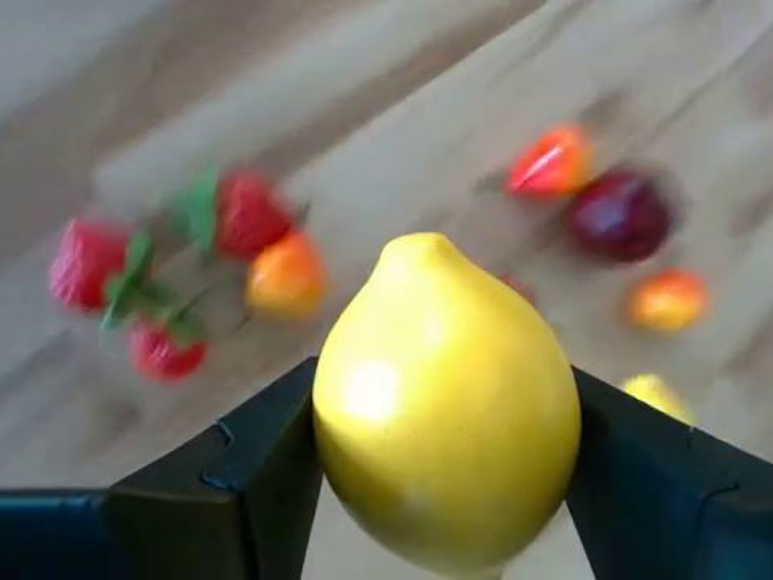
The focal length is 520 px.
Prompt: How wide is the orange fruit located at (287, 276), so I know how far to open the claw? In mm, please.
Response: 28 mm

Prompt: Range to the orange fruit located at (287, 276)? In mm, please.
Response: 190 mm

Prompt: Distance, the orange fruit located at (287, 276) to the yellow lemon located at (446, 400)? In mm, please.
Response: 131 mm

